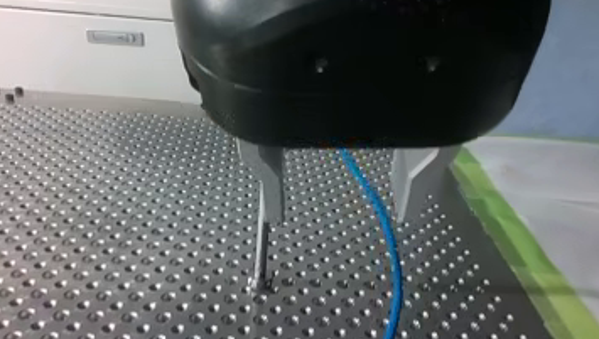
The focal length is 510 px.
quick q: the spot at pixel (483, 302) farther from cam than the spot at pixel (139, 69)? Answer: No
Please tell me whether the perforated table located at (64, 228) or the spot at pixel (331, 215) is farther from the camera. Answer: It's the spot at pixel (331, 215).
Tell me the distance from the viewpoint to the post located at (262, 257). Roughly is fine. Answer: It's 34 centimeters away.
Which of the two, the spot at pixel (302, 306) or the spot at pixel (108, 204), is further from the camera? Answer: the spot at pixel (108, 204)
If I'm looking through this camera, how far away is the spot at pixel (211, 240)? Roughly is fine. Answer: The camera is 40 centimeters from the spot at pixel (211, 240).
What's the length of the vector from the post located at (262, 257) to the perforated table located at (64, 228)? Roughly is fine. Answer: It's about 16 centimeters.
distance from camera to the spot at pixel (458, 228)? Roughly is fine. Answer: Its depth is about 46 centimeters.
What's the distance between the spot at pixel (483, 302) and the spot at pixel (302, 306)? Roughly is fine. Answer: It comes to 13 centimeters.
